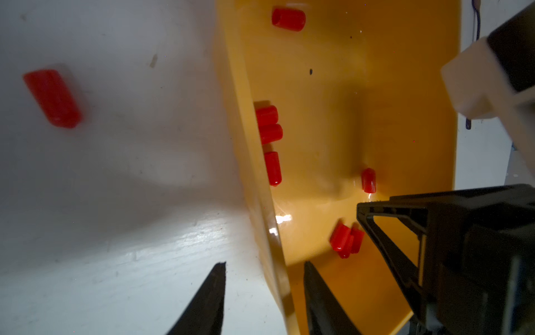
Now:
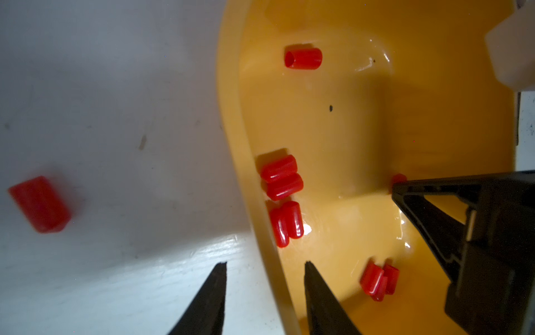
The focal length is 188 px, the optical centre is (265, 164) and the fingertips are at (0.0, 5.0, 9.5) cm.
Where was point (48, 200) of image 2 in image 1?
[61, 94]
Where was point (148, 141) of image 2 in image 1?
[158, 61]
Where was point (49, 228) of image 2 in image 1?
[61, 121]
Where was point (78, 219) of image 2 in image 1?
[88, 123]
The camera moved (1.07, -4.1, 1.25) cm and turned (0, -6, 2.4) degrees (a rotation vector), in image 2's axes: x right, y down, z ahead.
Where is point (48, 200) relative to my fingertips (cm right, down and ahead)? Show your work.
Same point in image 1: (61, 94)
Lens distortion: small
Corrected for the turn = (61, 94) rotated by (0, 6, -2.4) degrees = (97, 108)
Parallax in y = 108 − 200 = -92 px
Pixels from centre = 108 − 164 = -56 px
Depth = (focal length × move down − pixels from centre × move ahead) ÷ parallax = (188 × (-4.1) − (-56) × 1.25) ÷ (-92) = (-770.8 − (-70)) ÷ (-92) = -700.8 ÷ (-92) = 7.6 cm
Right of the camera = (x − centre x) × depth ÷ focal length = (48 − 265) × 7.6 ÷ 188 = -8.8 cm
Down from the camera = (y − centre y) × depth ÷ focal length = (200 − 164) × 7.6 ÷ 188 = 1.5 cm
Offset = (right, down, depth) − fingertips = (-8.8, 1.5, 7.6) − (0.0, 5.0, 9.5) = (-8.8, -3.5, -1.9) cm
Is that point where the fingertips would close? no
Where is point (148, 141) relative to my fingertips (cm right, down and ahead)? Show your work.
Same point in image 1: (158, 61)
Lens distortion: small
Corrected for the turn = (158, 61) rotated by (0, 6, -2.4) degrees = (179, 70)
Parallax in y = 70 − 141 = -71 px
Pixels from centre = 70 − 164 = -94 px
Depth = (focal length × move down − pixels from centre × move ahead) ÷ parallax = (188 × (-4.1) − (-94) × 1.25) ÷ (-71) = (-770.8 − (-117.5)) ÷ (-71) = -653.3 ÷ (-71) = 9.2 cm
Right of the camera = (x − centre x) × depth ÷ focal length = (148 − 265) × 9.2 ÷ 188 = -5.7 cm
Down from the camera = (y − centre y) × depth ÷ focal length = (141 − 164) × 9.2 ÷ 188 = -1.1 cm
Offset = (right, down, depth) − fingertips = (-5.7, -1.1, 9.2) − (0.0, 5.0, 9.5) = (-5.7, -6.1, -0.3) cm
Is that point where the fingertips would close? no
